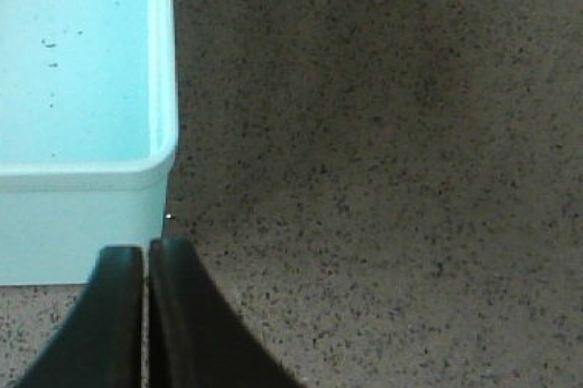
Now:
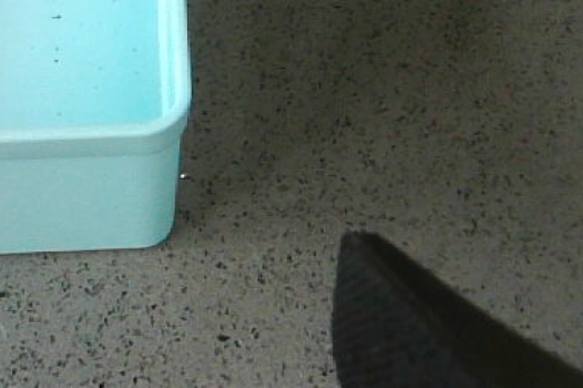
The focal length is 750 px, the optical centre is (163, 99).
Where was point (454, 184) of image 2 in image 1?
[422, 230]
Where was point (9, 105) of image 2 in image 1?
[6, 146]
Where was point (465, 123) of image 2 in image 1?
[433, 173]
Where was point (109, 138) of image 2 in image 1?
[103, 170]
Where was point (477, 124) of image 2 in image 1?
[444, 175]
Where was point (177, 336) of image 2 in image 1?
hidden
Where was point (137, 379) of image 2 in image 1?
out of view
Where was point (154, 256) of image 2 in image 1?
hidden
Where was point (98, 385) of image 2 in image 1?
out of view
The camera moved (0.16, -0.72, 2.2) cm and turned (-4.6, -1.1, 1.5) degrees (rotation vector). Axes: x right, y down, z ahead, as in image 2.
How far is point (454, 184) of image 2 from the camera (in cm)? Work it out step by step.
In image 1: (422, 230)
Lens distortion: small
Corrected for the turn = (422, 230) rotated by (4.6, 1.1, -1.5) degrees = (438, 162)
Disparity in y = 162 - 184 = -22 px
Pixels from centre = 162 - 99 = 63 px
Depth = (focal length · move down - pixels from centre · move ahead) / disparity = (750 · (-0.72) - 63 · 2.2) / (-22) = (-540 - 138.6) / (-22) = -678.6 / (-22) = 30.8 cm
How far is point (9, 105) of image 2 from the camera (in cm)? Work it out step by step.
In image 1: (6, 146)
Lens distortion: small
Corrected for the turn = (6, 146) rotated by (4.6, 1.1, -1.5) degrees = (22, 90)
Disparity in y = 90 - 105 = -15 px
Pixels from centre = 90 - 99 = -9 px
Depth = (focal length · move down - pixels from centre · move ahead) / disparity = (750 · (-0.72) - (-9) · 2.2) / (-15) = (-540 - (-19.8)) / (-15) = -520.2 / (-15) = 34.7 cm
